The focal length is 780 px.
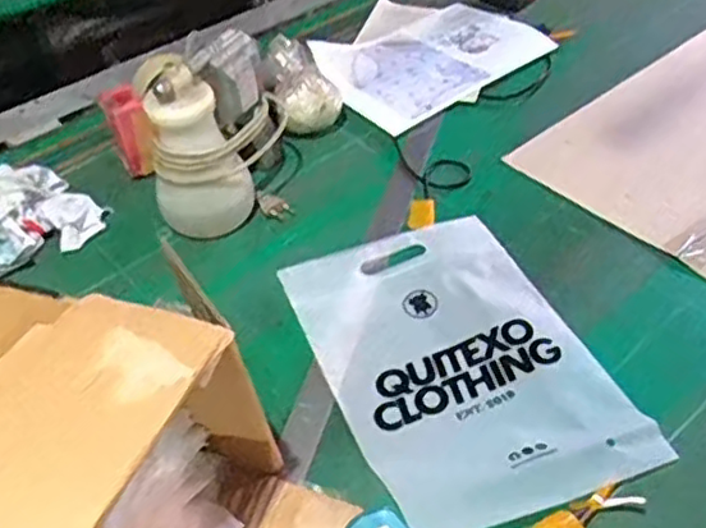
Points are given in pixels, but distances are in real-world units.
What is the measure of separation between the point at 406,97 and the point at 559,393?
0.510 m

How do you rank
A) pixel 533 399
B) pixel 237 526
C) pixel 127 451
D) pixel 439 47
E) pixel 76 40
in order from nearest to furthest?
pixel 127 451, pixel 237 526, pixel 533 399, pixel 439 47, pixel 76 40

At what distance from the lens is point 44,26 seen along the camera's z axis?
6.780ft

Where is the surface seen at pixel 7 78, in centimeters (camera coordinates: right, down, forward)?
(-84.4, -45.2, 194.6)

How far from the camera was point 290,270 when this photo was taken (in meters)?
0.847

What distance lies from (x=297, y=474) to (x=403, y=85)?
61.3cm

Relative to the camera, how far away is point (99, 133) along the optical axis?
105.0cm

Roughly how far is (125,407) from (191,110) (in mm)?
431

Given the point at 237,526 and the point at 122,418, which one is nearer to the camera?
the point at 122,418

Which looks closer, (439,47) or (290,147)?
(290,147)

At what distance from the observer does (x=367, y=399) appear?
734 millimetres

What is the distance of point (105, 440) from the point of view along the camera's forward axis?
44.6 cm

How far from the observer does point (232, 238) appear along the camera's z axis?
2.905 ft

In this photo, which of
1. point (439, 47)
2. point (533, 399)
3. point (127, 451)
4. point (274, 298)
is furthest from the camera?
point (439, 47)

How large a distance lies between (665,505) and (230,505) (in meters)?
0.366

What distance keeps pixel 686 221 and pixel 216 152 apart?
0.611 m

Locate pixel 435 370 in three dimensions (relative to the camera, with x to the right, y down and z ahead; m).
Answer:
(0.081, 0.104, 0.755)

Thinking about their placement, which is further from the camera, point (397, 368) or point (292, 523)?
point (397, 368)

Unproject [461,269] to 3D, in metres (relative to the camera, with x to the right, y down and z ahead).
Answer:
(0.117, 0.006, 0.832)

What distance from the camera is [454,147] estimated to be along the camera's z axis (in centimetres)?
97.5

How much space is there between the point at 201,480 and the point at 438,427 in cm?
21.5

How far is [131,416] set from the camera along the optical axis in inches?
18.08

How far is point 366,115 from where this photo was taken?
1.059 meters
